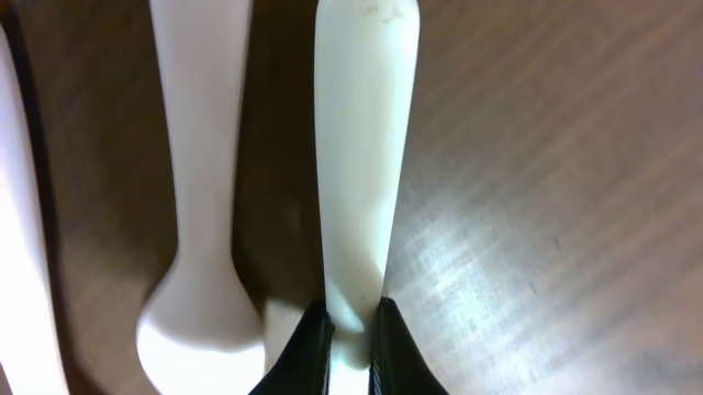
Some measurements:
Now find how far the spot at 73,56 is from the spot at 311,131. I need it in cm. Just the number.
5.1
Give the depth of the spot at 201,67 relative to the camera. I need it in cm. Just the number.
7.2
Give me the direct distance from the spot at 385,284 to the spot at 201,67. I need it in cm. Just the number.
7.0
From where this photo was taken, how far away is the spot at 264,280 (cm)? Just the number.
9.4
